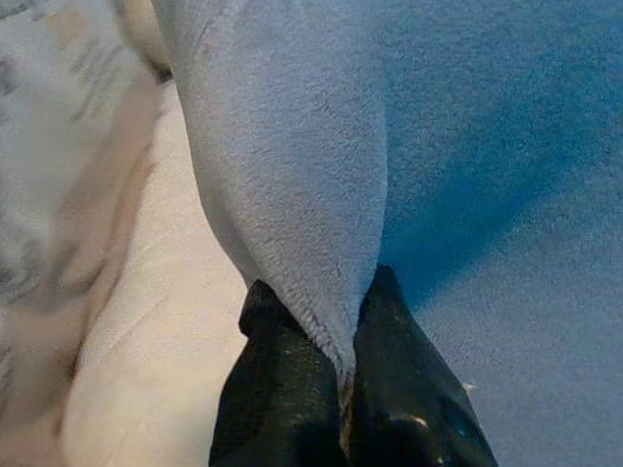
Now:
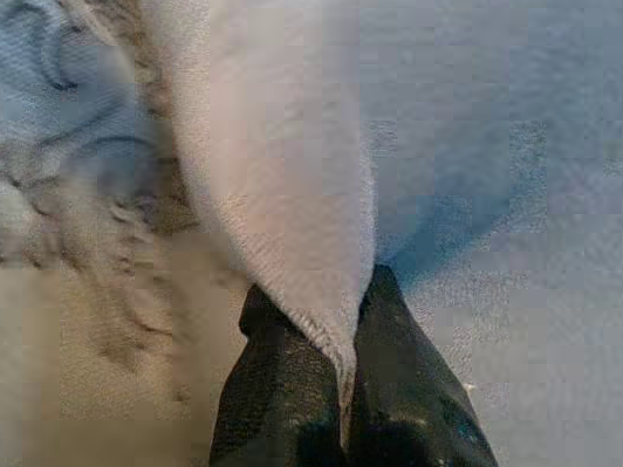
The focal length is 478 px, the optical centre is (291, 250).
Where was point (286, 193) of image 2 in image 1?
moved
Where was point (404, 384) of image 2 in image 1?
on the gripper
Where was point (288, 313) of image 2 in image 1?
moved
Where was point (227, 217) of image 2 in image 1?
moved
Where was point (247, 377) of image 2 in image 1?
on the gripper
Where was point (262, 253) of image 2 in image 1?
moved
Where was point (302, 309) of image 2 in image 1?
moved
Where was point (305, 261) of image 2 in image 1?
moved
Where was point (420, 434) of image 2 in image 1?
on the gripper
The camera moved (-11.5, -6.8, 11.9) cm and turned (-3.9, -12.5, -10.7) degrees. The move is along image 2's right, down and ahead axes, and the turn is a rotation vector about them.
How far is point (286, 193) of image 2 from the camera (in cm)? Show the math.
Same point in image 1: it moved, so can't triangulate
Depth by eye ≈ 7.4 cm
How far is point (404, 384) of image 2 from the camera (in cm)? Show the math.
Same point in image 1: it moves with the camera, so can't triangulate
Depth by eye ≈ 6.3 cm
